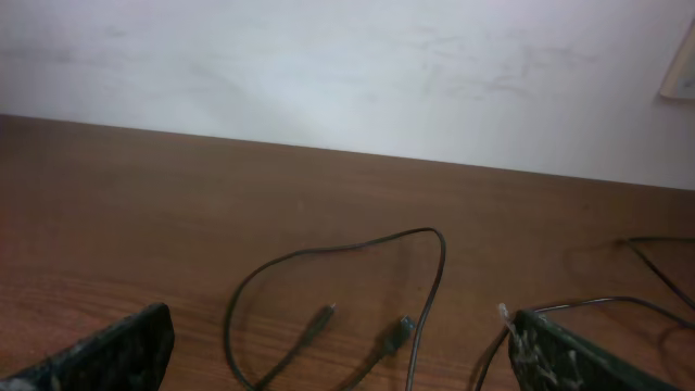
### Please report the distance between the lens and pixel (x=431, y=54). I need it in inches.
About 21.3 in

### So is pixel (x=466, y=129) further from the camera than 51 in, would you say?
No

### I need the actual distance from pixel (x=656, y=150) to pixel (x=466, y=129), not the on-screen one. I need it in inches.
About 11.3 in

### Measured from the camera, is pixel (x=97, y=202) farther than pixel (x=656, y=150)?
No

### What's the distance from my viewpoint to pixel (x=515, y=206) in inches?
About 19.3 in

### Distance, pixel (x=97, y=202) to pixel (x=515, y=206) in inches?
About 22.2 in

